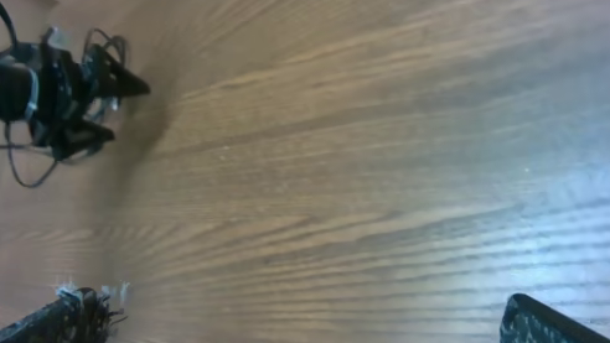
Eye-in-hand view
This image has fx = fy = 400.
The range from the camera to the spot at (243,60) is 45 cm.
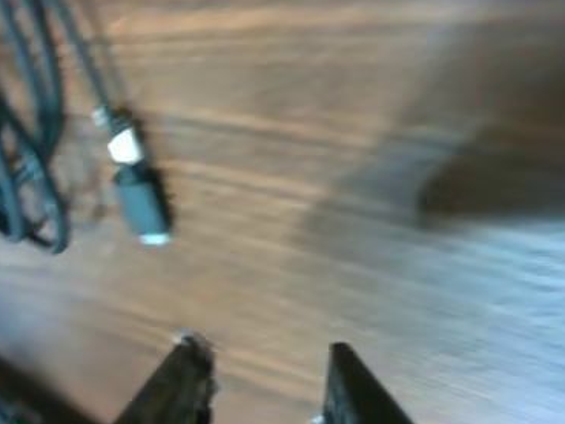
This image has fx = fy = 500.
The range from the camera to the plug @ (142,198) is 14 cm.
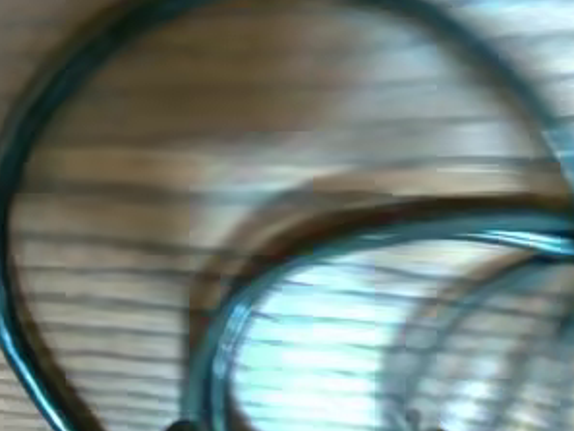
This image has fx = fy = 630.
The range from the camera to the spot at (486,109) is 10 cm.
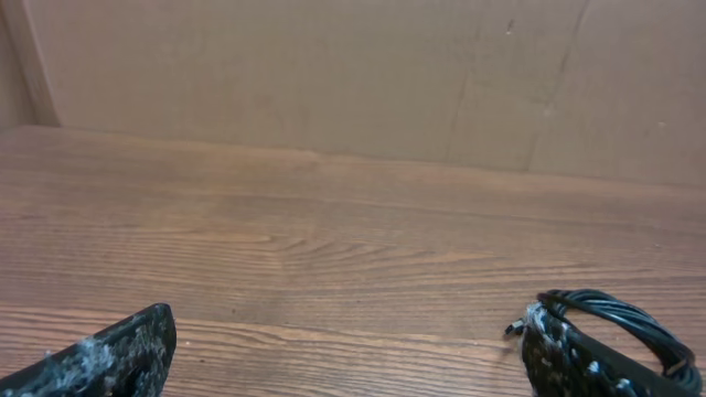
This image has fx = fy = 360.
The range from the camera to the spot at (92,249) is 36 cm.
